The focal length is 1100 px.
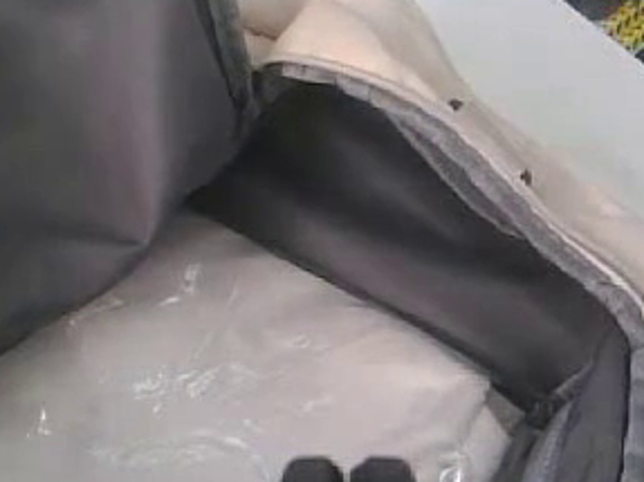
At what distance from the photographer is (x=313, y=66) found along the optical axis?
1.358 ft

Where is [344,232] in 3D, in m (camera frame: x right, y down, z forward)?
(0.009, -0.004, 0.463)

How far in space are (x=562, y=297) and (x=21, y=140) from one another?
208 millimetres

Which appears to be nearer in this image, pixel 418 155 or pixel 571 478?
pixel 571 478

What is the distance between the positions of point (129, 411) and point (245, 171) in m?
0.130

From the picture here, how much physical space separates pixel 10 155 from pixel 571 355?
21.7cm

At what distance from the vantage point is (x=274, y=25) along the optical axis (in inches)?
17.40

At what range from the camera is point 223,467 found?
1.251 ft

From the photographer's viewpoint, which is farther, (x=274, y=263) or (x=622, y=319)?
(x=274, y=263)

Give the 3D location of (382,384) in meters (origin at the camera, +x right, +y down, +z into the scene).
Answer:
(0.023, 0.055, 0.420)

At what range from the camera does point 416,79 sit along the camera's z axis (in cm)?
41.4

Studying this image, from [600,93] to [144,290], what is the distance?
474 mm

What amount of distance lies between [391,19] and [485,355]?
0.141 meters

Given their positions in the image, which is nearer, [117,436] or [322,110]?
[117,436]

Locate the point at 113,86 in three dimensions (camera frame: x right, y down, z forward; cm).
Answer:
(-7.6, -5.6, 40.1)

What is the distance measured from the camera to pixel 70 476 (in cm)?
36.2

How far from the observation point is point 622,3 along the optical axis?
5.464 ft

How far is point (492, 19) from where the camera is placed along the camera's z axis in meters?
0.827

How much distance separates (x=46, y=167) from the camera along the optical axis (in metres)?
0.399

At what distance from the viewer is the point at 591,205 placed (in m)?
0.424

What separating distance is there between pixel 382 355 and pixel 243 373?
2.23 inches
